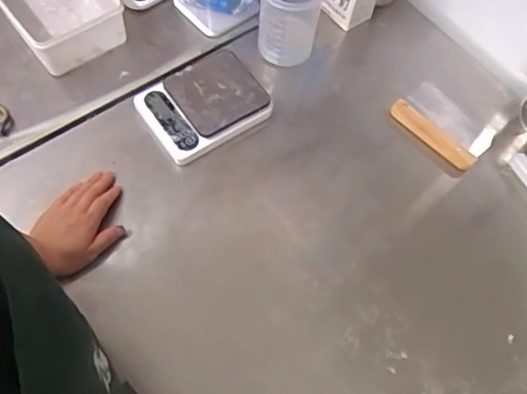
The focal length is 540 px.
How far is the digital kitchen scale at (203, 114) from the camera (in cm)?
81.6
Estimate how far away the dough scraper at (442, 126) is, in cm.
84.9
